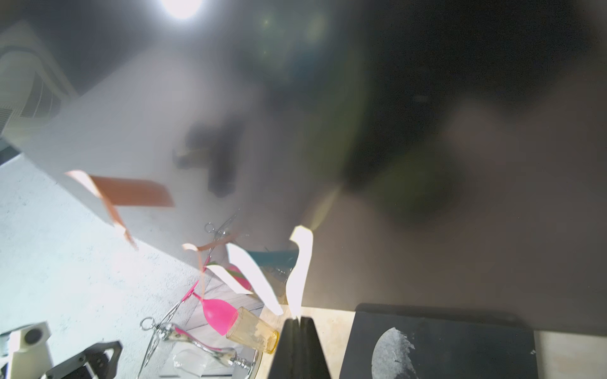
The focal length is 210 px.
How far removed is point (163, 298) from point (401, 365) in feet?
2.478

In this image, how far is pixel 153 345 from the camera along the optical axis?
571 millimetres

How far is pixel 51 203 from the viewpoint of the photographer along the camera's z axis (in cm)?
65.7

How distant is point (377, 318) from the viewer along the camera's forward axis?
0.352 metres

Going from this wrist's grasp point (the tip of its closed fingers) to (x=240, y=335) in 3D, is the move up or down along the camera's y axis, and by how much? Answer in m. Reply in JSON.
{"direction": "down", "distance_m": 0.302}

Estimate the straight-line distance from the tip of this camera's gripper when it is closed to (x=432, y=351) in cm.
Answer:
26.9

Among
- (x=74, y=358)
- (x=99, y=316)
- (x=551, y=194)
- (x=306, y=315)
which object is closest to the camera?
(x=551, y=194)

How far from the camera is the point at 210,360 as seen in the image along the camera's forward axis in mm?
691

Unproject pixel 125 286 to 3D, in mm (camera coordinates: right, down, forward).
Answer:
(-565, 269, 687)

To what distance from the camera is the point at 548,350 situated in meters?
0.195

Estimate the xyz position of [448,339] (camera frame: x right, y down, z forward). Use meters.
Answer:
(0.180, 0.161, 0.257)

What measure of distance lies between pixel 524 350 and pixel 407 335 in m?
0.125

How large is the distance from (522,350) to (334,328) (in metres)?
0.302

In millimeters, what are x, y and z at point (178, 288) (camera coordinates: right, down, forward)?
(-433, 303, 754)

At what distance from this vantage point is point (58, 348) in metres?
0.583

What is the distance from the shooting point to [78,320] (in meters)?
0.615

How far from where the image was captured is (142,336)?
673 mm

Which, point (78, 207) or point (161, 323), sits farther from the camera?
point (78, 207)

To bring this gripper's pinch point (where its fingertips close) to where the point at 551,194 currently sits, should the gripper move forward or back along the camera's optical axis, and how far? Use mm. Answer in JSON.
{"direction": "back", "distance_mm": 38}

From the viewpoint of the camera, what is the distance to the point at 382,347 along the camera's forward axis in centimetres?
32.2

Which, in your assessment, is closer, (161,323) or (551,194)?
(551,194)

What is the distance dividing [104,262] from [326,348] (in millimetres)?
727

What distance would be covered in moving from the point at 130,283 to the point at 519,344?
92.1cm

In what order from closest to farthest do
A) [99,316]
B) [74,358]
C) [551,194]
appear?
[551,194]
[74,358]
[99,316]

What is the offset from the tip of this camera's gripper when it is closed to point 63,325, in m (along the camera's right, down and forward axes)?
(-0.669, 0.287, 0.503)

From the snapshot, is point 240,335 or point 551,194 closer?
point 551,194

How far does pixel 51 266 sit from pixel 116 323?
9.50 inches
